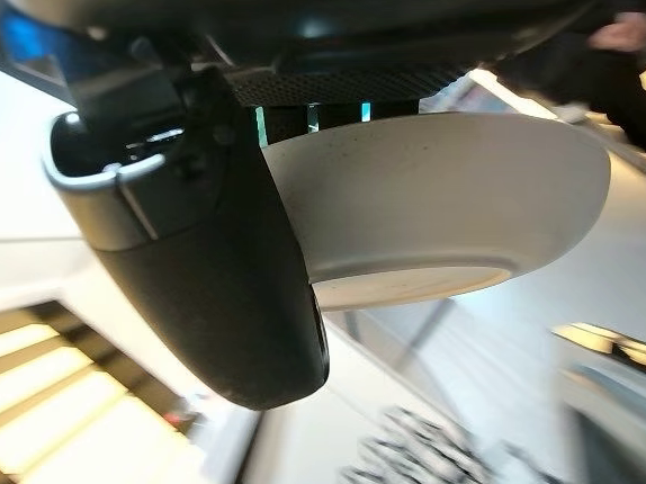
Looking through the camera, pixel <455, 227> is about 0.088 m away.
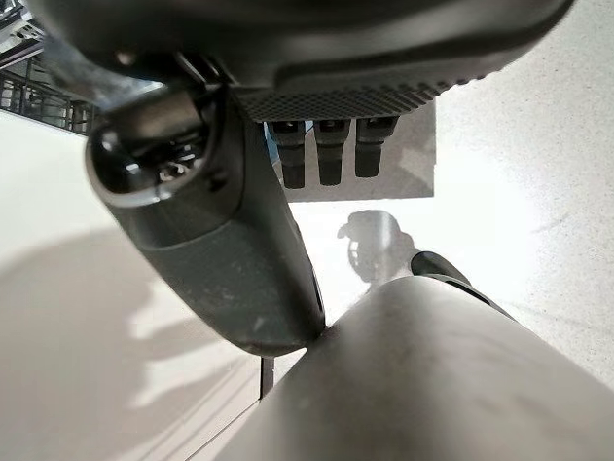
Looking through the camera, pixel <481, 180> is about 0.580 m away.
